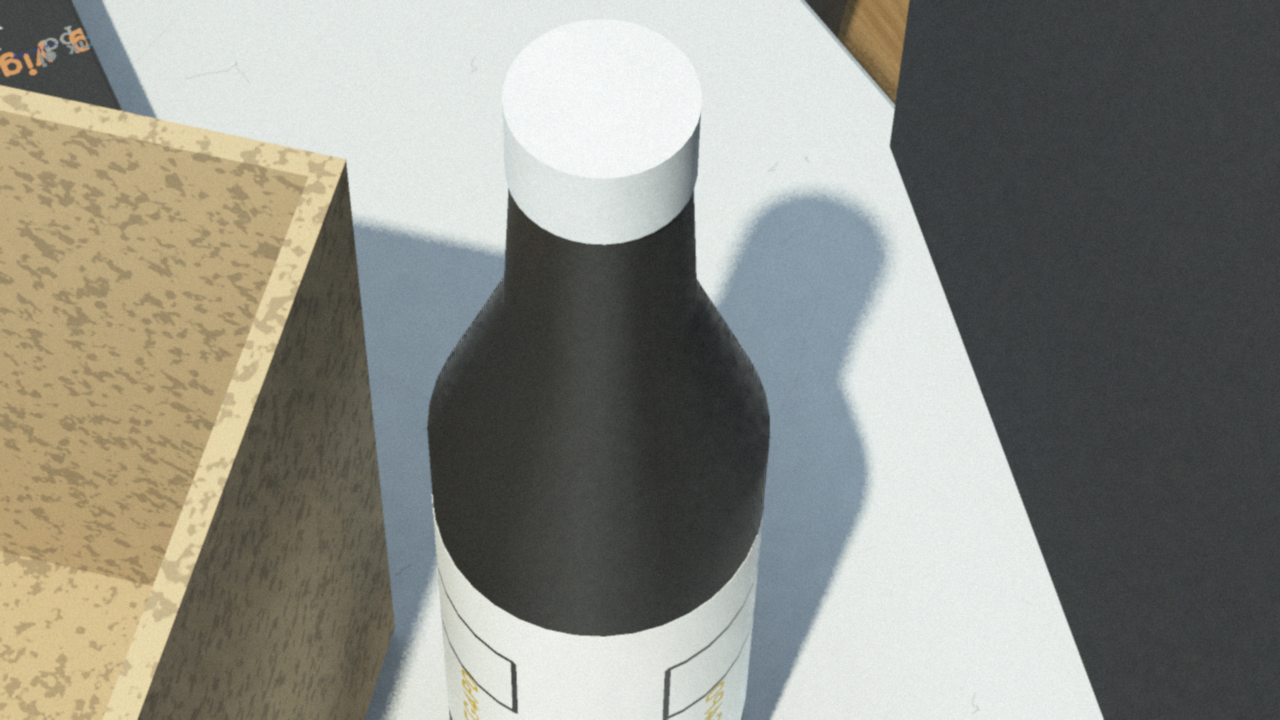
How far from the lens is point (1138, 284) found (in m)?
0.51

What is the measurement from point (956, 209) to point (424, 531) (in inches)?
6.14

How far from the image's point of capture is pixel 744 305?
734 mm

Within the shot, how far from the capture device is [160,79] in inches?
30.19

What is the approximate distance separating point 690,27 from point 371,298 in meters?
0.11

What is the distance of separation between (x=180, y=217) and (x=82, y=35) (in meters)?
0.18

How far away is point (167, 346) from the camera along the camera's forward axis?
0.60m

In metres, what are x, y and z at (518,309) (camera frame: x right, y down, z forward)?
(-0.020, -0.008, 0.509)

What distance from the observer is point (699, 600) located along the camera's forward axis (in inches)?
21.99

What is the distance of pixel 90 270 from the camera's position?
1.915 ft

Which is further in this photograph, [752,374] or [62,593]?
[62,593]

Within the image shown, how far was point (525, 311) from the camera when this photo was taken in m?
0.51

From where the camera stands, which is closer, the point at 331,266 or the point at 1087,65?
the point at 1087,65

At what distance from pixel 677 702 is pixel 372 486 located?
82 millimetres

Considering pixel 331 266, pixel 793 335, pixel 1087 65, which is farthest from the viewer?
pixel 793 335

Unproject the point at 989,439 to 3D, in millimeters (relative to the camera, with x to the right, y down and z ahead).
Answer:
(79, 18, 715)

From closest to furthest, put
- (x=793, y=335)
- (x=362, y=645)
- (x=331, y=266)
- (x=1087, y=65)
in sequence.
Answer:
(x=1087, y=65), (x=331, y=266), (x=362, y=645), (x=793, y=335)

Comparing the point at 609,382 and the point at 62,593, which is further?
the point at 62,593

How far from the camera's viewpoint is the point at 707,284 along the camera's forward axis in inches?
29.01

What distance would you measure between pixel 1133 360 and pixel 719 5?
283 mm

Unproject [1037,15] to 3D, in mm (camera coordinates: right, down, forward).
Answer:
(67, -58, 533)

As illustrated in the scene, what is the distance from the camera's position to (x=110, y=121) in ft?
1.79

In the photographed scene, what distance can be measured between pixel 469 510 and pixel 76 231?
94mm
